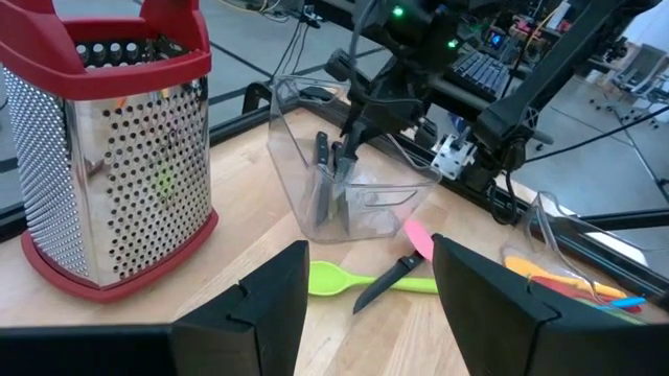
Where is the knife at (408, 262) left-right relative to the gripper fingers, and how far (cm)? 7.5 to the right
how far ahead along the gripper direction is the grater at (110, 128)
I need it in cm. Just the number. 11.2
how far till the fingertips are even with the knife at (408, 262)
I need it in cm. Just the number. 26.3
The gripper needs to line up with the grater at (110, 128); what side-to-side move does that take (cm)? 15.2 to the left
